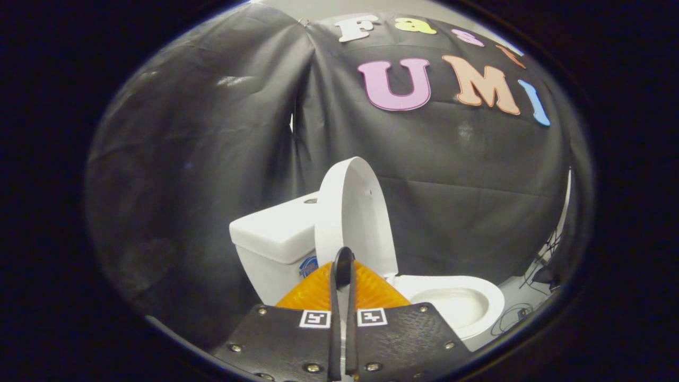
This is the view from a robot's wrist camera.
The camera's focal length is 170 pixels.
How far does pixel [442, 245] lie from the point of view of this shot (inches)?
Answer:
about 26.7 in
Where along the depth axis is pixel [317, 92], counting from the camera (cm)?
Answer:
about 67.8 cm
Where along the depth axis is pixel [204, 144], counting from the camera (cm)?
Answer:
about 37.6 cm
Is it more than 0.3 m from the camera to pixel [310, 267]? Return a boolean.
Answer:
false
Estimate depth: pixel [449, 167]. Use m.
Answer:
about 0.616 m
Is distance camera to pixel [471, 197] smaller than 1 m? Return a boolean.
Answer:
true
